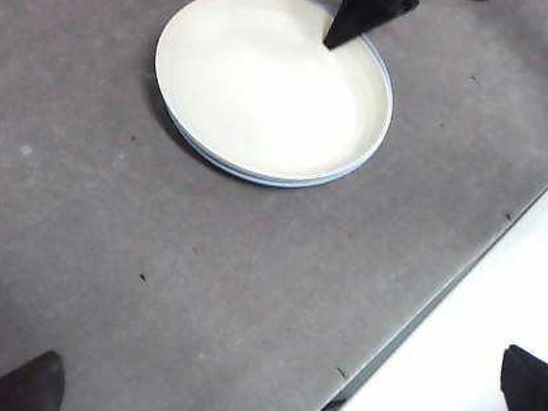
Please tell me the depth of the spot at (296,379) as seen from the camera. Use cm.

41 cm

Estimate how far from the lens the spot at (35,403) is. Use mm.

109 mm

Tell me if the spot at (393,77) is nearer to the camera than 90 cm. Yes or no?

yes

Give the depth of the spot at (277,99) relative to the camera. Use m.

0.53 m

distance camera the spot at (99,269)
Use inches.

17 in

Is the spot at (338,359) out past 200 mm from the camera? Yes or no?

yes

